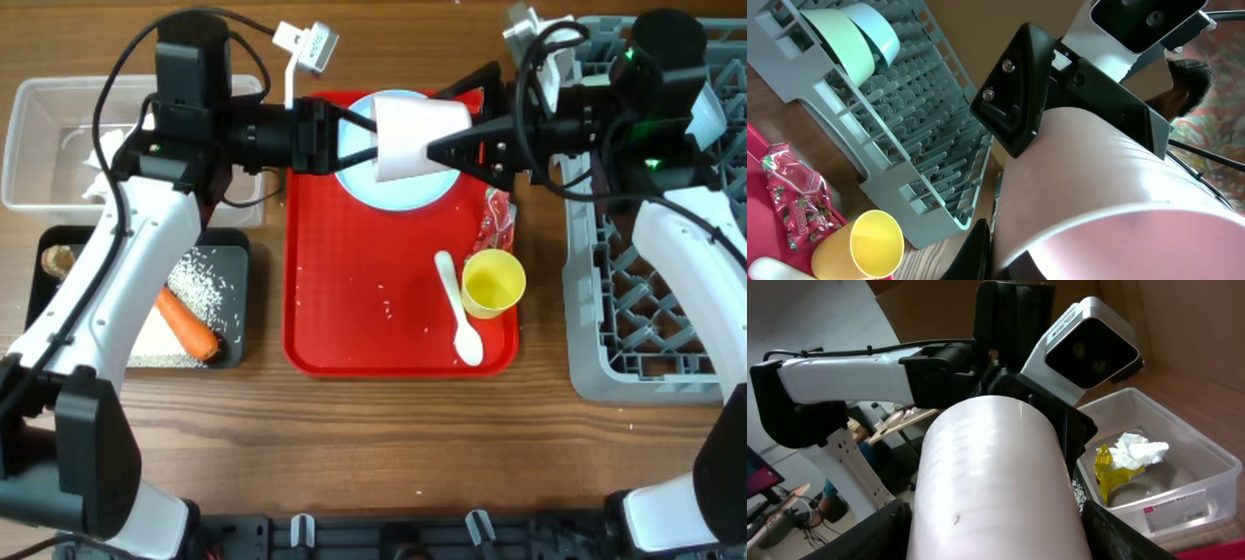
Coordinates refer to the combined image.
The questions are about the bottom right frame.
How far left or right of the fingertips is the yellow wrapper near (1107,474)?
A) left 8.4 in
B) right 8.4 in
B
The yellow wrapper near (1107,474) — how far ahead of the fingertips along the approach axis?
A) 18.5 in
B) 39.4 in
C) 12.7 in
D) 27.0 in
C
